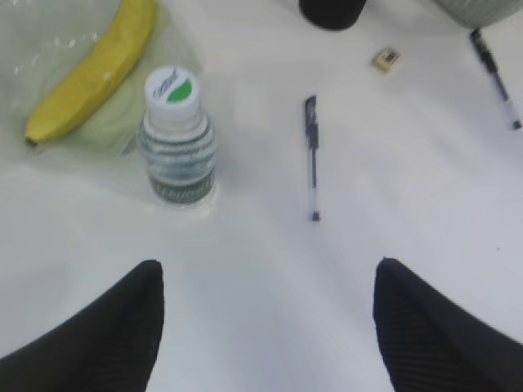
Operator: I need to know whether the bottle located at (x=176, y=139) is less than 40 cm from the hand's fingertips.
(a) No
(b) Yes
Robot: b
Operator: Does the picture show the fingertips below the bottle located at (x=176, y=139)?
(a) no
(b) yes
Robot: b
